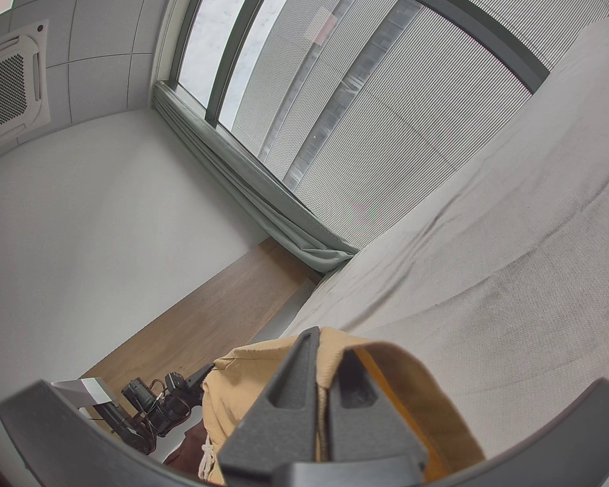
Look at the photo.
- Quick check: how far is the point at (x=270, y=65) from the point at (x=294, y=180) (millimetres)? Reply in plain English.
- Roughly 765 mm.
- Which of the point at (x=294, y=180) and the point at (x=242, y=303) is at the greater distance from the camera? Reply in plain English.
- The point at (x=294, y=180) is deeper.
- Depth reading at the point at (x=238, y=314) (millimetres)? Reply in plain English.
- 1041 mm or so.
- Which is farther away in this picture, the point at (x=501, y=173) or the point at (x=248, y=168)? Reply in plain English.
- Probably the point at (x=248, y=168).
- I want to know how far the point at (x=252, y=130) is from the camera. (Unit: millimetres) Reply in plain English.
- That's 1293 mm.
